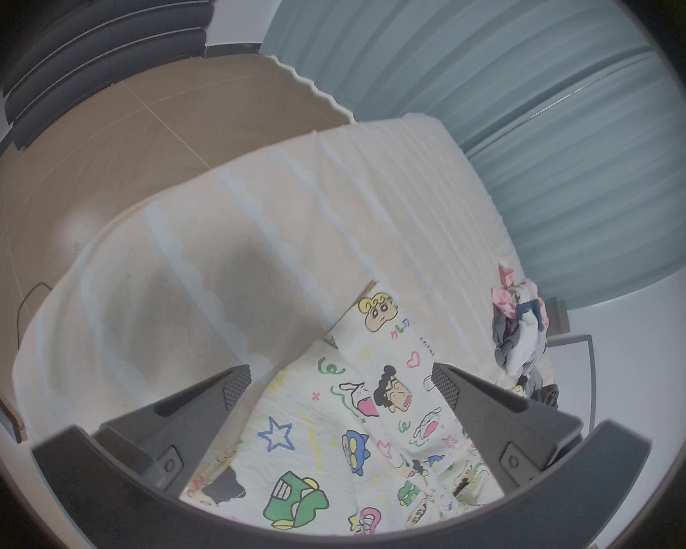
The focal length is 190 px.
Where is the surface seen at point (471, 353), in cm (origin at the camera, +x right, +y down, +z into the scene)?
(23.8, 14.6, 30.4)

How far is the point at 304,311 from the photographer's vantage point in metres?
0.163

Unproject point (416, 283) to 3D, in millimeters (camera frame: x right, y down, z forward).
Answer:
(103, 13, 260)

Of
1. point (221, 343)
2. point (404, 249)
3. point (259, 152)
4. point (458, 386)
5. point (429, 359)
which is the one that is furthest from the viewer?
point (404, 249)

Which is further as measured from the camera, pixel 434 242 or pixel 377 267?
pixel 434 242

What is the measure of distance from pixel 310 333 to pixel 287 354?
0.086 feet

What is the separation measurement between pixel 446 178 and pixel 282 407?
0.627 m

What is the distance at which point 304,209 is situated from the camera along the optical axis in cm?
19.3

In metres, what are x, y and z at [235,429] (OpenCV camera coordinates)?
(-0.078, 0.113, 0.104)

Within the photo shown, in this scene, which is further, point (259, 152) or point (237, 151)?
point (237, 151)

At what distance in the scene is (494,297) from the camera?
0.436 metres

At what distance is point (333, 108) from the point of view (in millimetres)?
1094

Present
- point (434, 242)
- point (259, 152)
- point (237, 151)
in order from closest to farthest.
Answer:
point (259, 152)
point (434, 242)
point (237, 151)

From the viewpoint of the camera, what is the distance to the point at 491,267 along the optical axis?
0.500m

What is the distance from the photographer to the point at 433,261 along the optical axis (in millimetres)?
303

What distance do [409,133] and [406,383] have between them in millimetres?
591

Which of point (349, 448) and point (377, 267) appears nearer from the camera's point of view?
point (349, 448)

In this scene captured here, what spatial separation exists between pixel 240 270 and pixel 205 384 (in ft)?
0.329

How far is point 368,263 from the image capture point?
0.220 meters

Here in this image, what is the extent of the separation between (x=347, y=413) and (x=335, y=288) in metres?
0.118

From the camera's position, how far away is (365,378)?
0.175 metres

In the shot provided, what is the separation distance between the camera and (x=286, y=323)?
15.2 centimetres

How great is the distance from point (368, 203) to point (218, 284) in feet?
0.674
